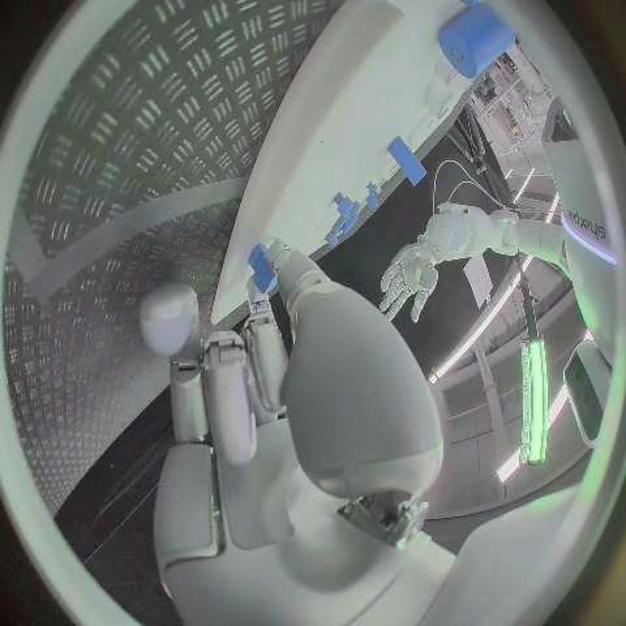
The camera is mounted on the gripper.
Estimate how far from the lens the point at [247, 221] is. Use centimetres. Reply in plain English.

8.6 centimeters from the camera.

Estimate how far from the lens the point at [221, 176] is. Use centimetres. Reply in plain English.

6.0 centimeters from the camera.

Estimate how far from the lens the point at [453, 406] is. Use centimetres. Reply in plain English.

197.9 centimeters from the camera.

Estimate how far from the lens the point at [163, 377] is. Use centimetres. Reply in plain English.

14.5 centimeters from the camera.

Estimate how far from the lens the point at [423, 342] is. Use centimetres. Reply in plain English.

108.9 centimeters from the camera.

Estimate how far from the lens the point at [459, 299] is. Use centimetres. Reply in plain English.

95.7 centimeters from the camera.

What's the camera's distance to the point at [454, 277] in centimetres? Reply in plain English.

Approximately 93.2 centimeters.

